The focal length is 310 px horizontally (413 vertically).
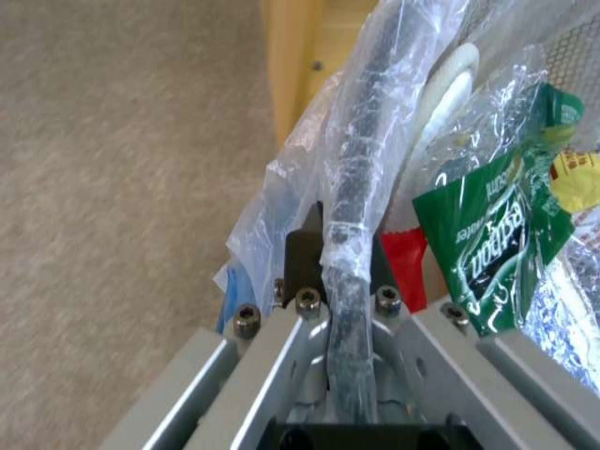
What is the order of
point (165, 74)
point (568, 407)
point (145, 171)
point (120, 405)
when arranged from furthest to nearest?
point (165, 74), point (145, 171), point (120, 405), point (568, 407)

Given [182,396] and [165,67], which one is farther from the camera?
[165,67]

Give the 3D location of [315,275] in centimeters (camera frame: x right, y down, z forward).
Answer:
(0.6, 1.3, 10.9)

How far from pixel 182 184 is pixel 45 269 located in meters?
0.171

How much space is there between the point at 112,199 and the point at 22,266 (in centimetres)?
11.0

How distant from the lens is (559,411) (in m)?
0.063

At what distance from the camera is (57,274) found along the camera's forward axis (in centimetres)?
35.7

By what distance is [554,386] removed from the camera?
0.217ft

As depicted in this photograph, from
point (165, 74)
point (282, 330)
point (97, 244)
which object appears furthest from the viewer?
point (165, 74)

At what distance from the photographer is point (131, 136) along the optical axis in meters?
0.423

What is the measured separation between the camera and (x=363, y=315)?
97 millimetres

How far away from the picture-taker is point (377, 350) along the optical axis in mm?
100

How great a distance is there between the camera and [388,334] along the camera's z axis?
0.095 metres

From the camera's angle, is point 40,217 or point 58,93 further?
point 58,93

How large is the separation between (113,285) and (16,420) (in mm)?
129

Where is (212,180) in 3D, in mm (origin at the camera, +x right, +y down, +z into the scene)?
(-119, -48, 420)

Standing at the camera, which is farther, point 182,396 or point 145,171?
point 145,171

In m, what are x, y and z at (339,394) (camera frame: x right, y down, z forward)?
(0.013, 0.040, 0.098)

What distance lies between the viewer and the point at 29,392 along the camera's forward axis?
0.319 metres

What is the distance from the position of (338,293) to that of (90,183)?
1.359ft

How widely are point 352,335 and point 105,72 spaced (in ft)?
1.649

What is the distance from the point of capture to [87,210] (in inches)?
15.12

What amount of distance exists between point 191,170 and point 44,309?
205mm
